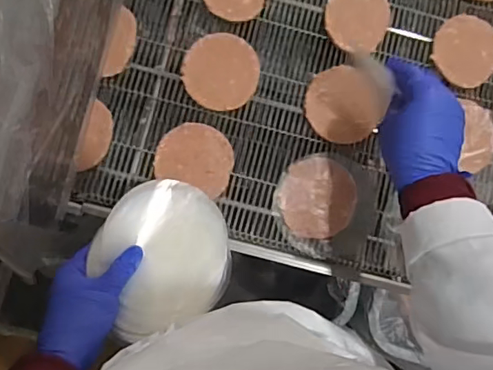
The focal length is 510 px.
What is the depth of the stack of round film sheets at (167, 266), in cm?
49.9
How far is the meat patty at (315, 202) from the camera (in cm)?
59.8
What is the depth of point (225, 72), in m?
0.606
